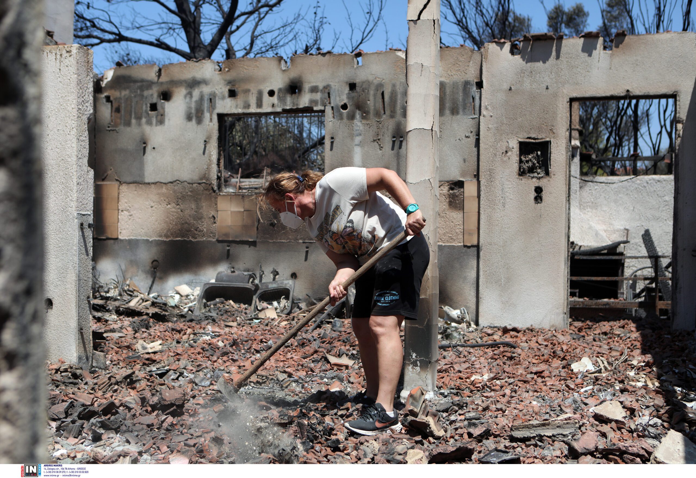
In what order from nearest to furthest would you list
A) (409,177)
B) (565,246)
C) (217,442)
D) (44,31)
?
1. (217,442)
2. (409,177)
3. (44,31)
4. (565,246)

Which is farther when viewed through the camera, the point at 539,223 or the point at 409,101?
the point at 539,223

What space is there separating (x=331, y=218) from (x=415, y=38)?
1607 millimetres

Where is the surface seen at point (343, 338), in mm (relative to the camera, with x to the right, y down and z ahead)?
(-46, 1092, 5598)

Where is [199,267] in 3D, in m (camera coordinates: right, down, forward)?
(-2.33, 0.44, 8.01)

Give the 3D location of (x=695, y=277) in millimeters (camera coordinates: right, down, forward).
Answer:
(4184, 463, 6129)

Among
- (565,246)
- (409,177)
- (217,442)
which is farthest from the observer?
(565,246)

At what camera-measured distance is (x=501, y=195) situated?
686 centimetres

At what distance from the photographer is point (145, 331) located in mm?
6039

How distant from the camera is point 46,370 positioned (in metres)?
3.94

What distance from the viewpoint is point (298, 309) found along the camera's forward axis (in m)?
7.44

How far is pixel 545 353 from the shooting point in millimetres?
5199

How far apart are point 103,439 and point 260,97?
583 cm

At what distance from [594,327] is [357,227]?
16.1 feet

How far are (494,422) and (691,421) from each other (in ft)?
3.89

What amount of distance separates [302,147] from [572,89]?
448 centimetres

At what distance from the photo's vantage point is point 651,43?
6.45 meters

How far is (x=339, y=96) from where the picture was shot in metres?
7.44

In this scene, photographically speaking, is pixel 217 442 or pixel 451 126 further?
pixel 451 126

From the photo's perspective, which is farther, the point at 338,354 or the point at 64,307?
the point at 338,354

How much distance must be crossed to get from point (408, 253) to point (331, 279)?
4.38 meters

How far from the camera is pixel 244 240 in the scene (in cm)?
784

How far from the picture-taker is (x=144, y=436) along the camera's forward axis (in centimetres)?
295
